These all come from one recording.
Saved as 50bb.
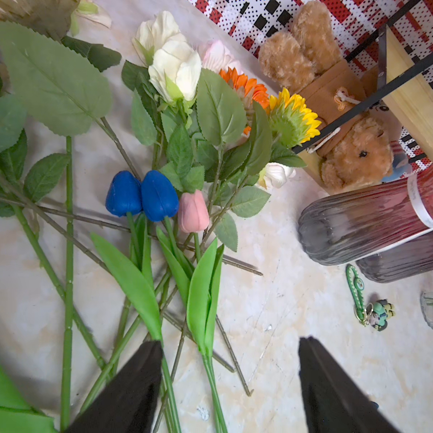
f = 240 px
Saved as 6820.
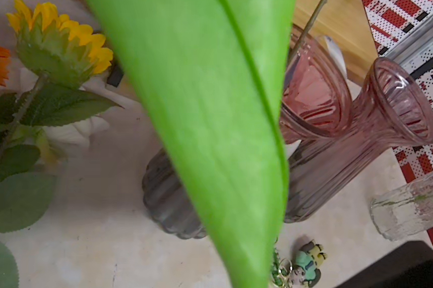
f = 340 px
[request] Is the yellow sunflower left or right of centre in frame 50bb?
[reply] right
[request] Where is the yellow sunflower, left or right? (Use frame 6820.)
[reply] left
